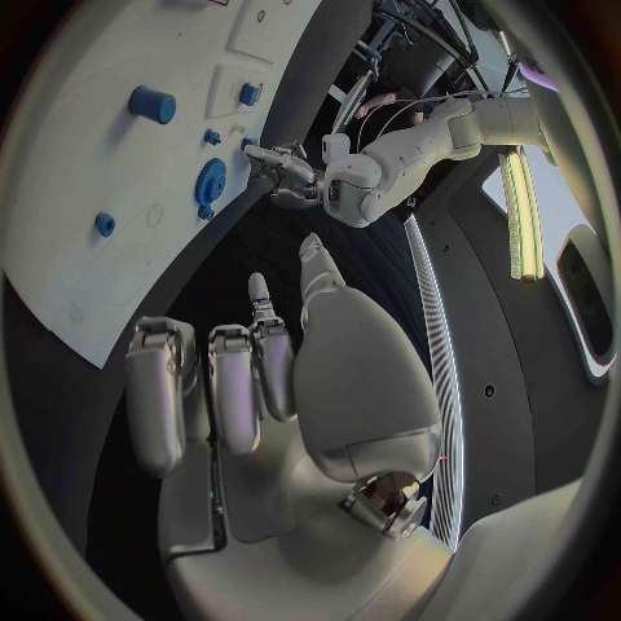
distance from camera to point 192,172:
16 centimeters
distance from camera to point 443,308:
142 centimeters
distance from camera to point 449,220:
173 centimeters
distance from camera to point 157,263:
18 centimeters
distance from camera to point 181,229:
20 centimeters
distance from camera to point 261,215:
87 centimeters
